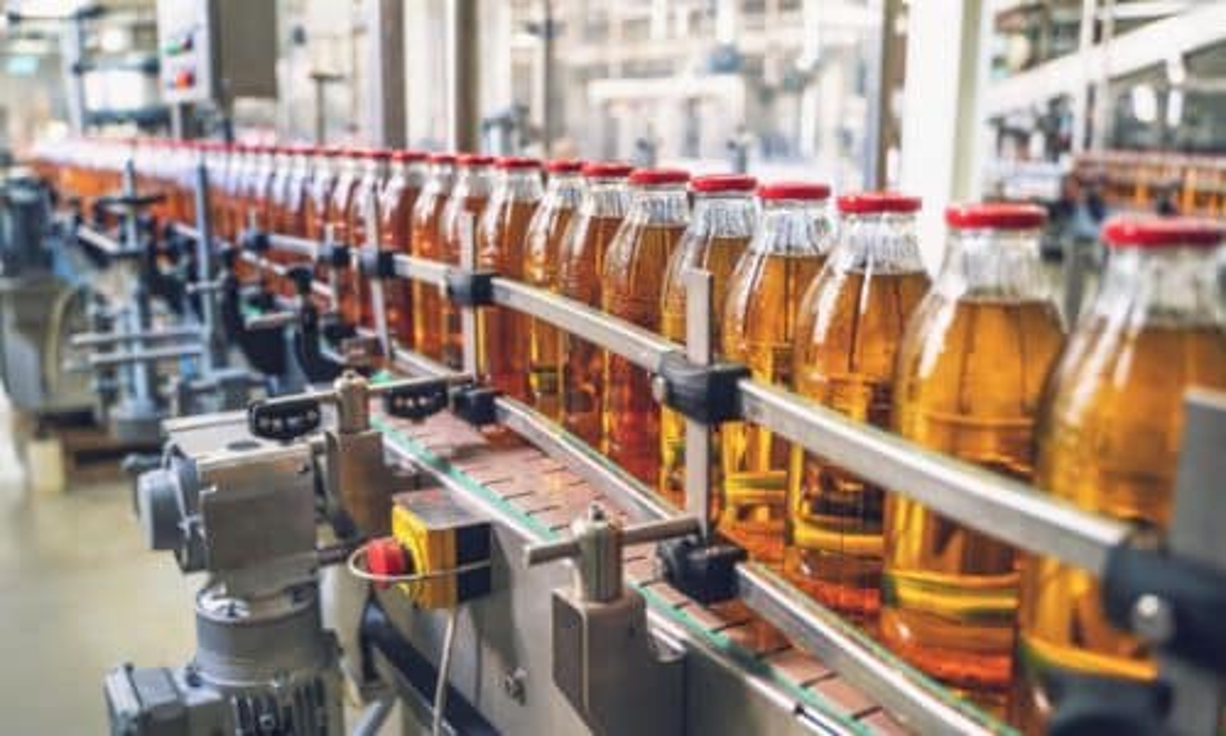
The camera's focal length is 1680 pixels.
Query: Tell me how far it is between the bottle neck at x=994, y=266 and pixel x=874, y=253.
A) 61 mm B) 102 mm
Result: B) 102 mm
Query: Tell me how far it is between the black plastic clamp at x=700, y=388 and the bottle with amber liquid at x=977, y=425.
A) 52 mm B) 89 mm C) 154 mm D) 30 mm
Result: C) 154 mm
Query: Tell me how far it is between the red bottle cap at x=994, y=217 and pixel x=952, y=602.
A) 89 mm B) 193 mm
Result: B) 193 mm
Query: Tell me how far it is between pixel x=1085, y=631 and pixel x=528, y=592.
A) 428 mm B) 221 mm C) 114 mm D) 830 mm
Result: A) 428 mm
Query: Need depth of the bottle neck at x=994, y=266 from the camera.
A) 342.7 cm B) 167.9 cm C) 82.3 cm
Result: C) 82.3 cm
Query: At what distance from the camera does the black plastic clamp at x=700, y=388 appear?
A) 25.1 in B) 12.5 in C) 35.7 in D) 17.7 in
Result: C) 35.7 in
